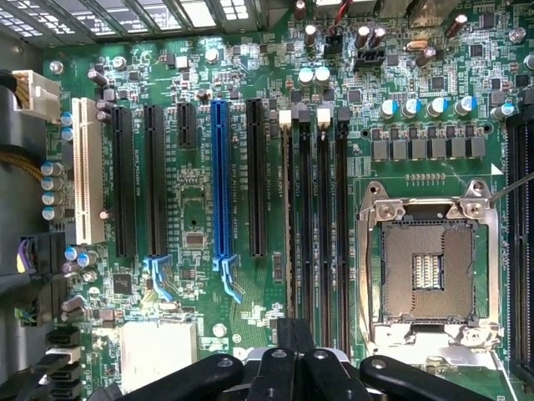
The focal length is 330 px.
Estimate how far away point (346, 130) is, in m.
0.176
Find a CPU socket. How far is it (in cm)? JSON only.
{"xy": [427, 269], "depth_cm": 18.6}
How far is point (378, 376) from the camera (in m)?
0.087
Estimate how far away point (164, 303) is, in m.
0.201
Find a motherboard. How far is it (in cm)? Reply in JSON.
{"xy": [193, 210], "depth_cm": 20.1}
